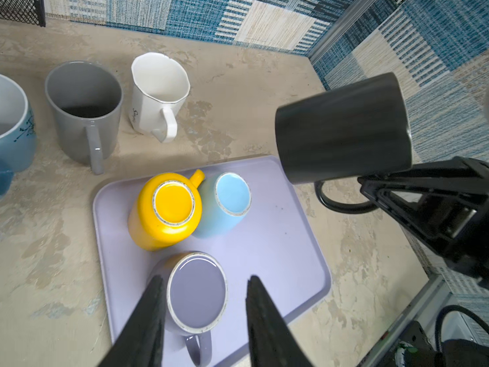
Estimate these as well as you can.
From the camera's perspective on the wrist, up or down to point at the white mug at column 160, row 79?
up
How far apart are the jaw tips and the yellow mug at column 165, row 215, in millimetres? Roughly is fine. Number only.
167
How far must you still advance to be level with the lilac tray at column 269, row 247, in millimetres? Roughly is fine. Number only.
234
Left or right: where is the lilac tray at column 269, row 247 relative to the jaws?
right
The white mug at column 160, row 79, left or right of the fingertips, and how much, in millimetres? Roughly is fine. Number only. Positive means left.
80
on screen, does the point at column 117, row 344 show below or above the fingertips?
below
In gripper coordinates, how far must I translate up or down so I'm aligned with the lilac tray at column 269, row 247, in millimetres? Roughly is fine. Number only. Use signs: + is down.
225
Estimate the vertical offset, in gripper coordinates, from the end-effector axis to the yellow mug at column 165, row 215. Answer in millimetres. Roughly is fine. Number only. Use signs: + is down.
76
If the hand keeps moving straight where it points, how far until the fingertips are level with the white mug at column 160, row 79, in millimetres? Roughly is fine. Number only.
317
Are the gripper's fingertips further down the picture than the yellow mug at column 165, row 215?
yes
